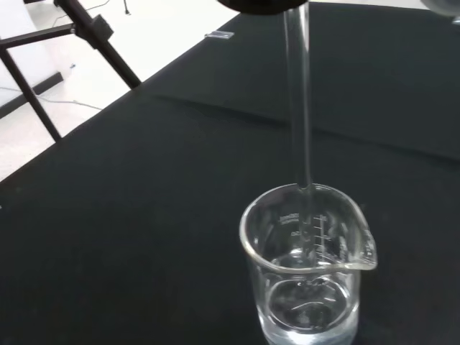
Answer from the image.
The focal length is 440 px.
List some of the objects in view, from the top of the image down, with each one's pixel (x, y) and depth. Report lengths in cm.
black metal tripod: [96, 31], 59.2 cm
glass beaker: [307, 249], 29.5 cm

